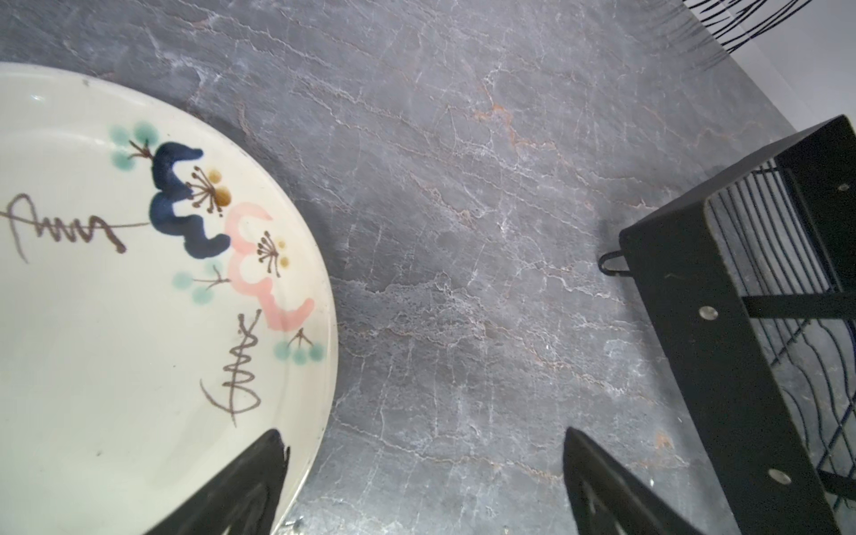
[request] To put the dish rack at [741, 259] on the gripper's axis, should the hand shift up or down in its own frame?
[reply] Down.
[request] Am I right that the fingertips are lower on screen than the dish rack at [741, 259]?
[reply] Yes.
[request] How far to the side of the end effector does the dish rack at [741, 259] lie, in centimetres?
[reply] Right by 30.3 cm.
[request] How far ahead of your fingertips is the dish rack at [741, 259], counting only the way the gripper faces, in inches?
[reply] 7.7 in.
